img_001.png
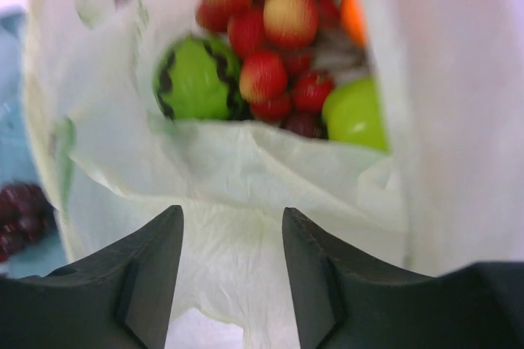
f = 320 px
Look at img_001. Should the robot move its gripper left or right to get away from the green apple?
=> left
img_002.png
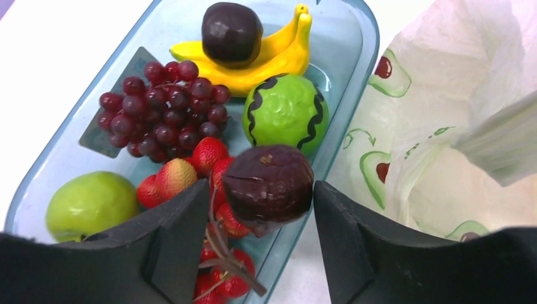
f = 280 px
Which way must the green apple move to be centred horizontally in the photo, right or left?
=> right
